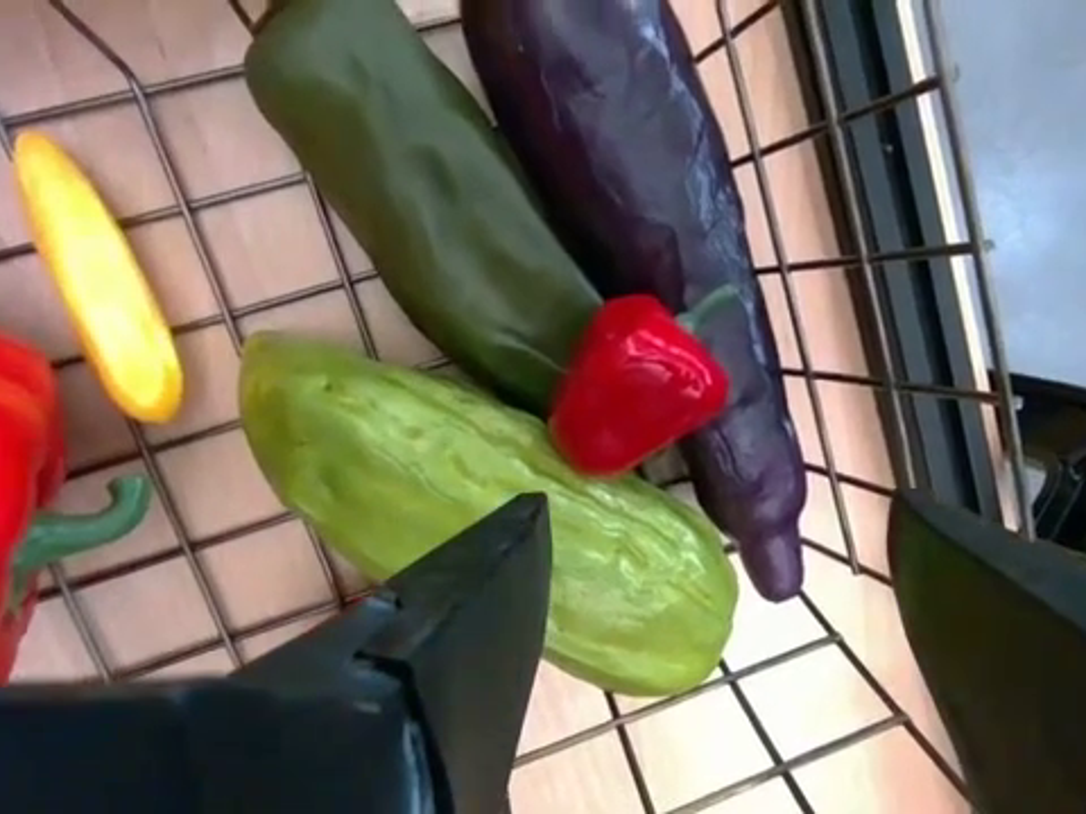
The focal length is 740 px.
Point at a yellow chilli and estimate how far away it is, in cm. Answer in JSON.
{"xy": [82, 245], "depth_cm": 15.5}
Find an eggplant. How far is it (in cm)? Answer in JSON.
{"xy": [584, 59], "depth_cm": 14.5}
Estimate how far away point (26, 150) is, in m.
0.154
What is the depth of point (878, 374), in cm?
20.7
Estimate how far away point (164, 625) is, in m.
0.183
